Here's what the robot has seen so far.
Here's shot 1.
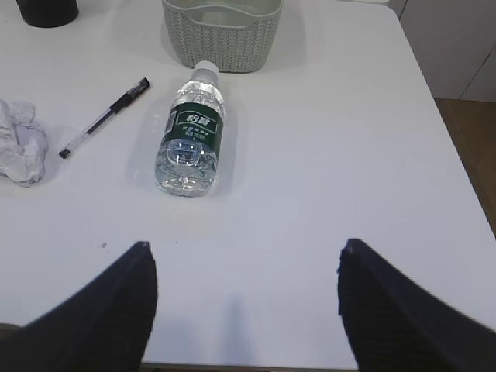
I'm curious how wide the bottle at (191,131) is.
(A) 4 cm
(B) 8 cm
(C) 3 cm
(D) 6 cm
(D)
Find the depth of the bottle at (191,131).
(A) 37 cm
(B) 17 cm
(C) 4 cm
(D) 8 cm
(A)
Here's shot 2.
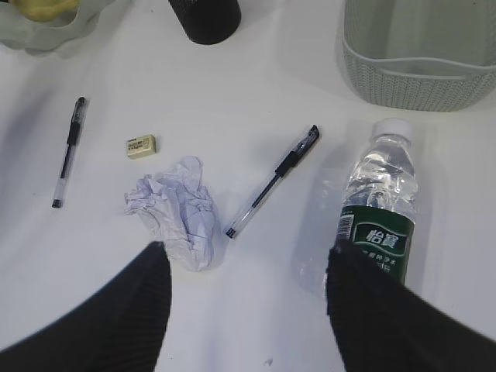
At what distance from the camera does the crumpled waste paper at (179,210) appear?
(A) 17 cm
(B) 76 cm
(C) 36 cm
(C)
